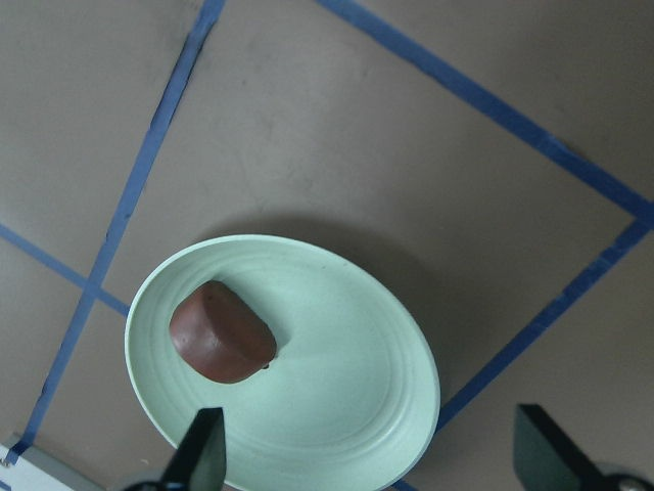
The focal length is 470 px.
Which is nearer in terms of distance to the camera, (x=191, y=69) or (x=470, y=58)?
(x=470, y=58)

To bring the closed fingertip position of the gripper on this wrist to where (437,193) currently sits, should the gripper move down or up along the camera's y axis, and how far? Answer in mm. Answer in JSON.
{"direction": "up", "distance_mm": 85}

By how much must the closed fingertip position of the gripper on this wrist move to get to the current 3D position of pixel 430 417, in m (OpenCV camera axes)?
(0.046, 0.043, 0.116)

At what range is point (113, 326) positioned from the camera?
0.332m

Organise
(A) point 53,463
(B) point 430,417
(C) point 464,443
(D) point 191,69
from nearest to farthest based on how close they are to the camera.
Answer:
(D) point 191,69
(B) point 430,417
(C) point 464,443
(A) point 53,463

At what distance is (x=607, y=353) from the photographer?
0.264 m

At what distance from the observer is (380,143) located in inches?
9.70

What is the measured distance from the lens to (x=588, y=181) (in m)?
0.232

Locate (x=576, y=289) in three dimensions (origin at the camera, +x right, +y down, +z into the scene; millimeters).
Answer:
(132, 24, 254)

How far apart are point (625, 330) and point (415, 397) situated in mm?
122

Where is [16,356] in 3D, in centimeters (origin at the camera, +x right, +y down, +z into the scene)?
(-24.3, 8.6, 36.4)

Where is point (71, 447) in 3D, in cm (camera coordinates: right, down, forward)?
(-21.7, 16.9, 39.2)

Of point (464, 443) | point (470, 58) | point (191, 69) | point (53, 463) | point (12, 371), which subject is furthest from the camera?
point (53, 463)

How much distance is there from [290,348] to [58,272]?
6.65 inches

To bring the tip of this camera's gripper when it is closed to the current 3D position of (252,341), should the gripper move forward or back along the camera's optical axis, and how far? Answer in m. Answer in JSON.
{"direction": "forward", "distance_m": 0.115}

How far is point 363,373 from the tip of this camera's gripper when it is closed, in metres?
0.140

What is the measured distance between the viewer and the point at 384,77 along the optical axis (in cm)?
23.4

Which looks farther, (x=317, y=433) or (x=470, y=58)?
(x=317, y=433)

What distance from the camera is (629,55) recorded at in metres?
0.209

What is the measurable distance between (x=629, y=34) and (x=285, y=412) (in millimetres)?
288

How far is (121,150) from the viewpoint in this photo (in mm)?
279

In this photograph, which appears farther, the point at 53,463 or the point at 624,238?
the point at 53,463

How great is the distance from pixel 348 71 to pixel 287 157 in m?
0.056

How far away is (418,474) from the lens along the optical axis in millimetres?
326

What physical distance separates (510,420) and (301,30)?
0.257 m

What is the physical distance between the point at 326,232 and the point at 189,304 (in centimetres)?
8.9

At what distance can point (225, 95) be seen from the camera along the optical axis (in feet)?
0.833
